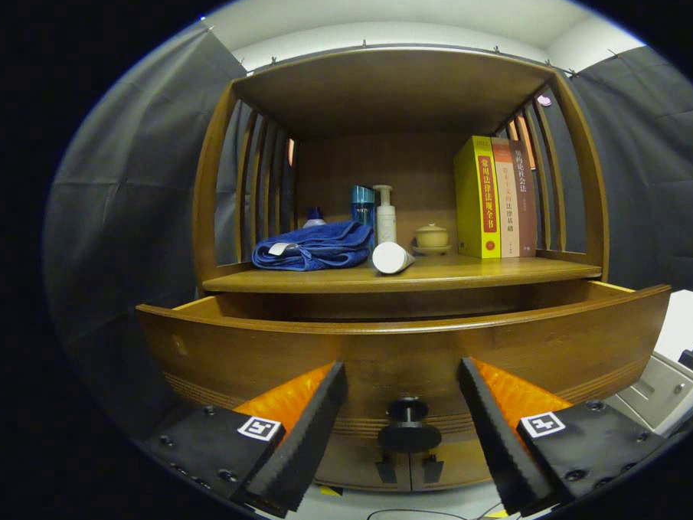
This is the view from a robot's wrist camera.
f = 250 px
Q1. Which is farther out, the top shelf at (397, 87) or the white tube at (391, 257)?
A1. the top shelf

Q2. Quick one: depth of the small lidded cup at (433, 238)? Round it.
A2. about 52 cm

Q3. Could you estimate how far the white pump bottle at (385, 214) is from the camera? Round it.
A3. about 57 cm

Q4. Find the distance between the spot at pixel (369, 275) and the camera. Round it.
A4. about 31 cm

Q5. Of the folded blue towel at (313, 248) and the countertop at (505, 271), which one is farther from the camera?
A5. the folded blue towel

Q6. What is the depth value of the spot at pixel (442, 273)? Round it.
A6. about 28 cm

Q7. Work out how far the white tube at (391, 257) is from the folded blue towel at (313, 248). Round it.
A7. about 13 cm

